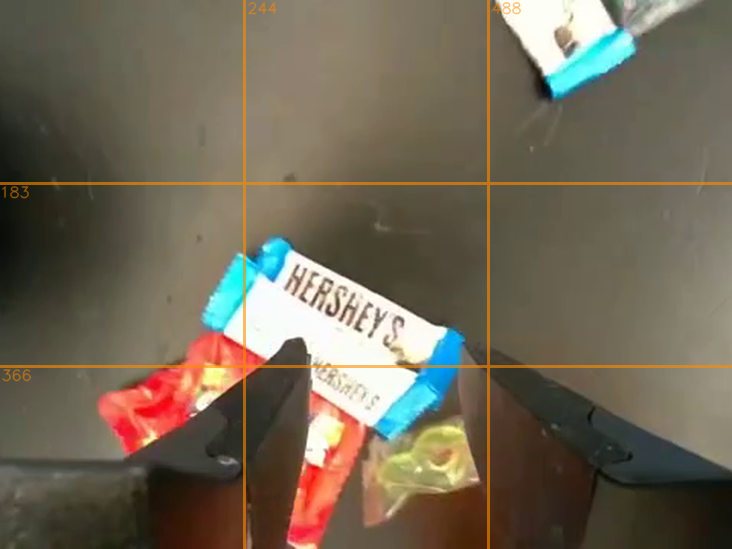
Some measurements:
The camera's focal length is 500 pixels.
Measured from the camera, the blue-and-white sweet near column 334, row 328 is 19.5 centimeters away.
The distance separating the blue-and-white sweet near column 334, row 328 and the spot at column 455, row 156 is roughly 8.4 centimeters.
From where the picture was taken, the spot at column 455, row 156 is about 20.1 centimeters away.
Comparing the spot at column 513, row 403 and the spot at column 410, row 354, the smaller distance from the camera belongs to the spot at column 513, row 403.
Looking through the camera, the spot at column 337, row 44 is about 19.2 centimeters away.
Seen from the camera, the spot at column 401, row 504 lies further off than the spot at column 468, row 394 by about 11.8 centimeters.
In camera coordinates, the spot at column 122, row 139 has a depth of 19.0 centimeters.
